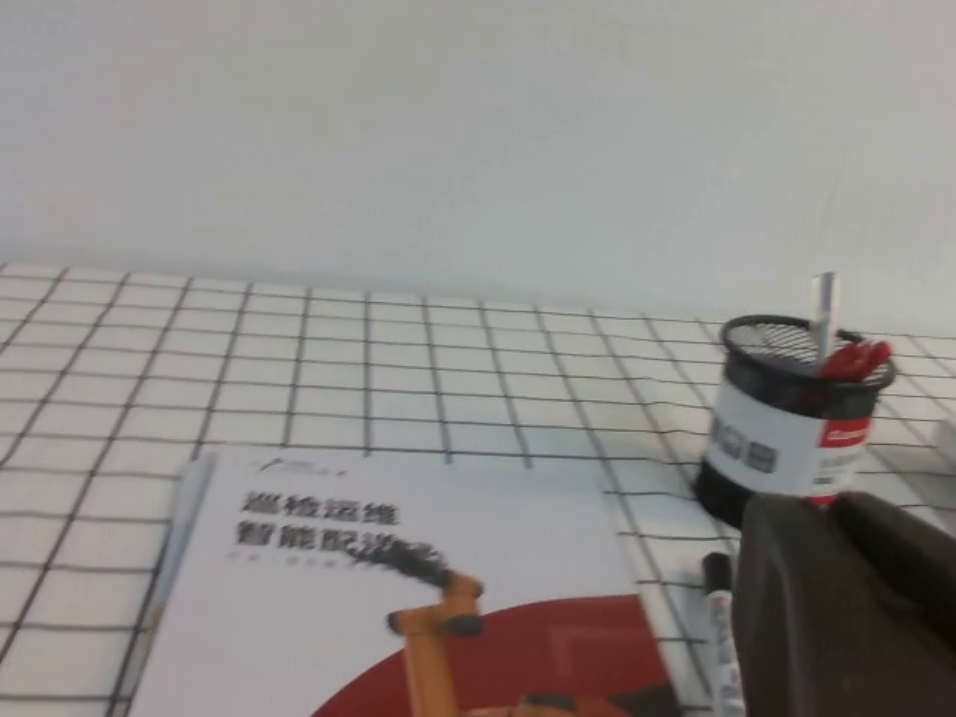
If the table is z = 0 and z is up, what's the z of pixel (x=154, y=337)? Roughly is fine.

0 cm.

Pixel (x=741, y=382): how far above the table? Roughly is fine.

8 cm.

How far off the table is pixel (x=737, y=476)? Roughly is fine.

3 cm.

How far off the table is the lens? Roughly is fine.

27 cm.

